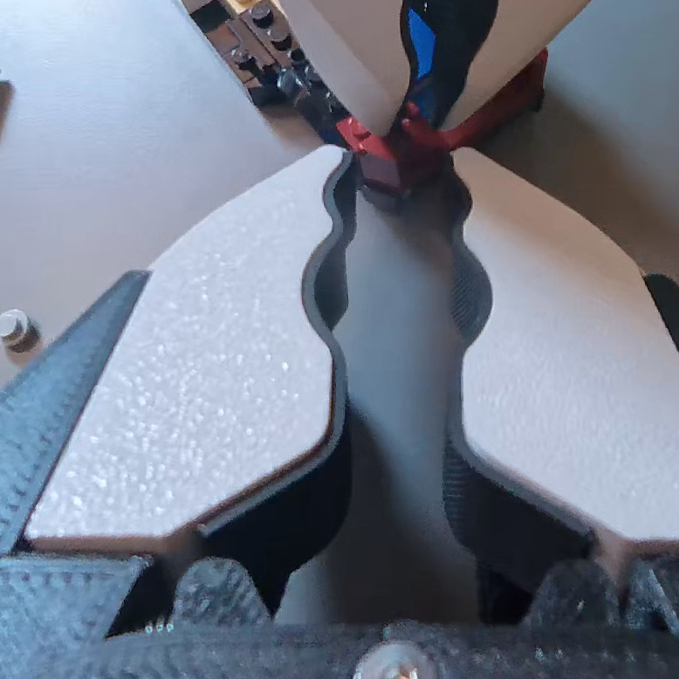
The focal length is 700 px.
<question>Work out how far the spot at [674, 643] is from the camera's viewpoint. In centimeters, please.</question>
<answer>5.7 centimeters</answer>
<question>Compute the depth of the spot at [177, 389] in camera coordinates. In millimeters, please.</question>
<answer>82 millimeters</answer>
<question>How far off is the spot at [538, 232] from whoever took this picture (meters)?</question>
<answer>0.099 meters</answer>
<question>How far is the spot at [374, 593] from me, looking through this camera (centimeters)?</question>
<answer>14.4 centimeters</answer>
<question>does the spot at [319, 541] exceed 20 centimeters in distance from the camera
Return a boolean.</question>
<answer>False</answer>
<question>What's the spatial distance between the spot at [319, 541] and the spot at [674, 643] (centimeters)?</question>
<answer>3.7 centimeters</answer>
